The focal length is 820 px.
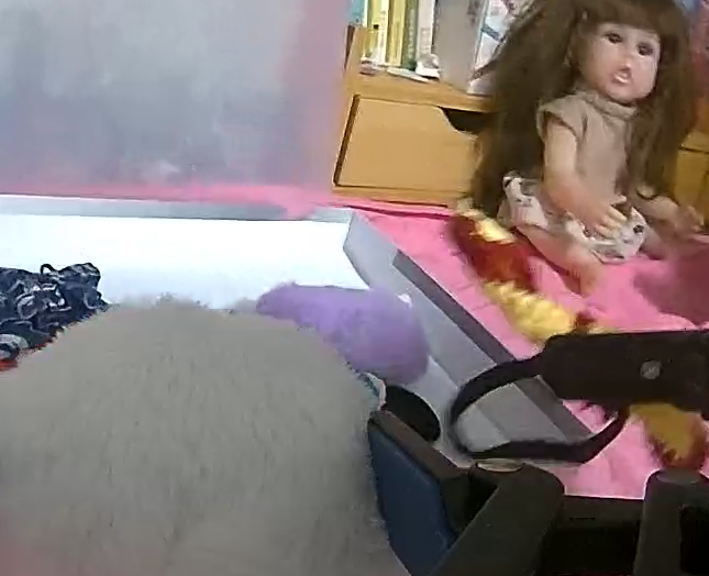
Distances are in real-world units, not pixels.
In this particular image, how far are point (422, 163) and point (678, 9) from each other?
9.76 inches

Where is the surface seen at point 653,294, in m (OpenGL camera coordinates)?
(0.233, -0.008, -0.605)

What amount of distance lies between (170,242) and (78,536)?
33.0 cm

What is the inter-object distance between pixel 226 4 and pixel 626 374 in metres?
0.377

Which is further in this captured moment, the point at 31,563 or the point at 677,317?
the point at 677,317

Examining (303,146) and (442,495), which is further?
(303,146)

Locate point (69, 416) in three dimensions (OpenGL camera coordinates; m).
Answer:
(-0.046, -0.022, -0.128)

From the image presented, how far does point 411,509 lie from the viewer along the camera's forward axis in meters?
0.121

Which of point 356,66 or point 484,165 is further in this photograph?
point 484,165

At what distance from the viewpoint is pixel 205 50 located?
0.497m

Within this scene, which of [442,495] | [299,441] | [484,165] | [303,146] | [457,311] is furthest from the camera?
[484,165]

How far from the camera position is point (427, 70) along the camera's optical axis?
67.2cm

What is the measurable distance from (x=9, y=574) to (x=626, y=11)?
596 mm

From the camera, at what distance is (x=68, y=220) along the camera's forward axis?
0.411 m

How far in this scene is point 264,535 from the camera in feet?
0.408

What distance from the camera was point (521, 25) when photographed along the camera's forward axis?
625mm

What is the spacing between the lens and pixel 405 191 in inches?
25.65

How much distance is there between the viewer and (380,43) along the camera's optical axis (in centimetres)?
65.5

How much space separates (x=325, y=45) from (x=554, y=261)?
0.743 ft

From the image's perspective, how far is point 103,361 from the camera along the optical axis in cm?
13.6

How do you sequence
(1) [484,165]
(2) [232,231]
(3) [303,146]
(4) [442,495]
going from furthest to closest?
(1) [484,165] > (3) [303,146] > (2) [232,231] > (4) [442,495]

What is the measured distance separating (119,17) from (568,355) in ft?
1.149

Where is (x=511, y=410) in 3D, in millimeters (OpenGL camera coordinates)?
(73, -56, -368)
